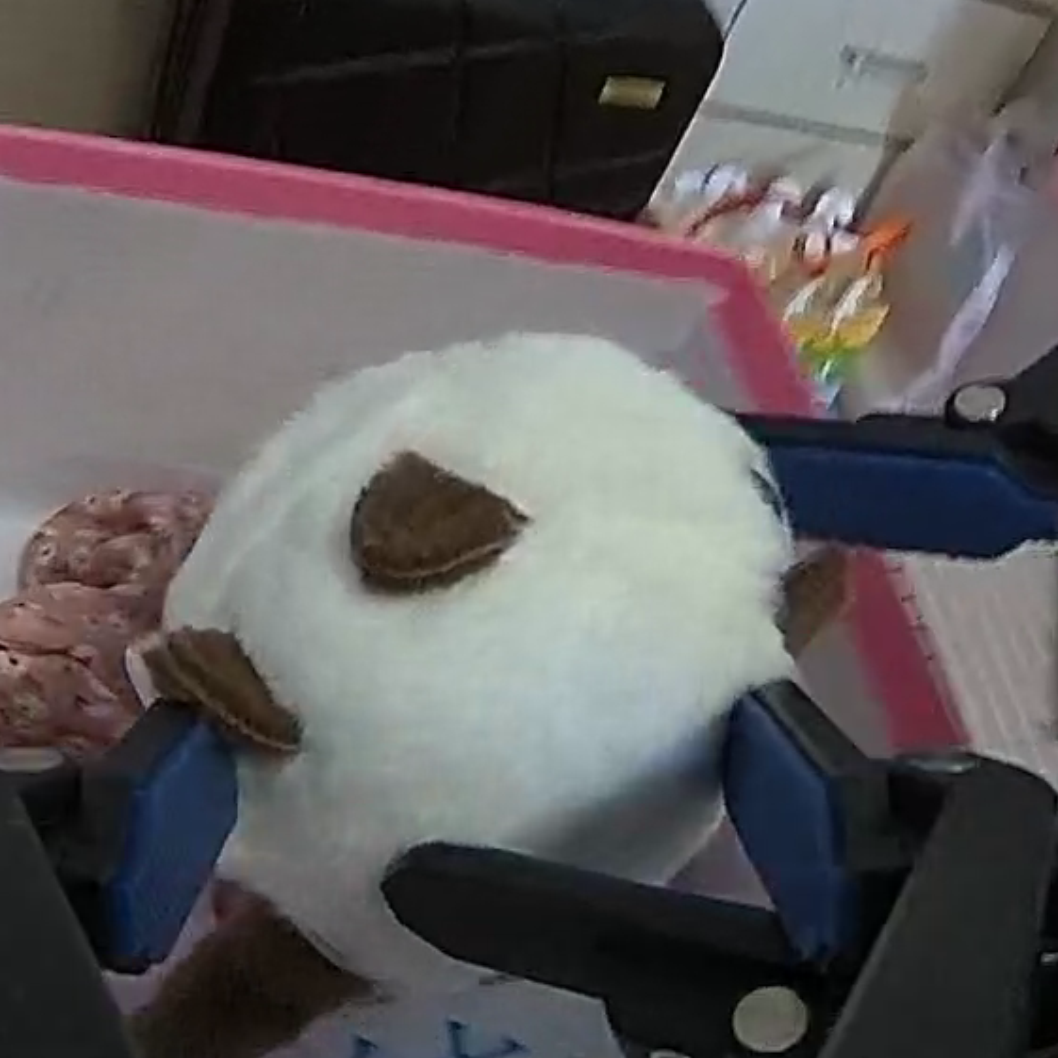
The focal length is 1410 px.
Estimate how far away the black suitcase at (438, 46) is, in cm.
95.3
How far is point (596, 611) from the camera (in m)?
0.139
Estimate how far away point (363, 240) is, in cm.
27.2
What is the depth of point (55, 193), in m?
0.248
